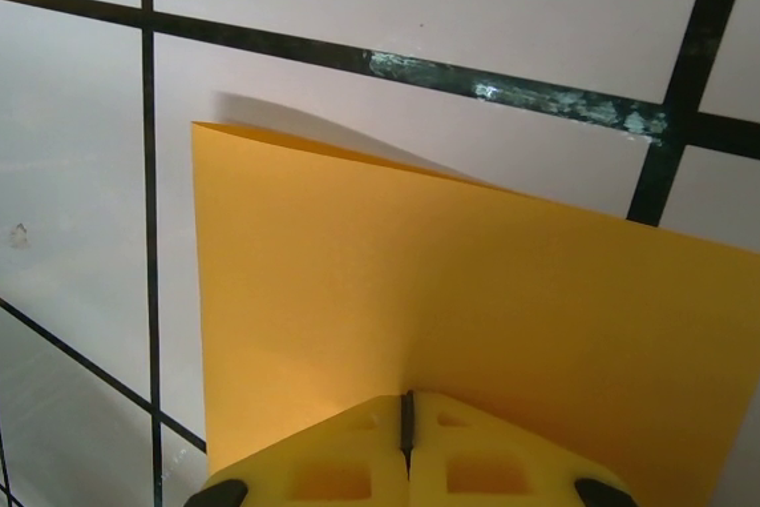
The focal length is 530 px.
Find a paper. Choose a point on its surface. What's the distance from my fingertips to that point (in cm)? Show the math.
Where the fingertips would meet: pixel (408, 424), depth ≈ 9.3 cm
Paper: pixel (363, 277), depth ≈ 8.9 cm
Forward = object depth − fingertip depth = 8.9 − 9.3 = -0.4 cm
Right of the fingertips ≈ -0.8 cm
Down from the fingertips ≈ -2.6 cm
Straight-line distance = √(forward² + right² + down²) = √((-0.4)² + (-0.8)² + (-2.6)²) = 2.7 cm
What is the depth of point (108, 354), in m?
0.148
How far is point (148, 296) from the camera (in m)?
0.130
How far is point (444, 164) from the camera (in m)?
0.080
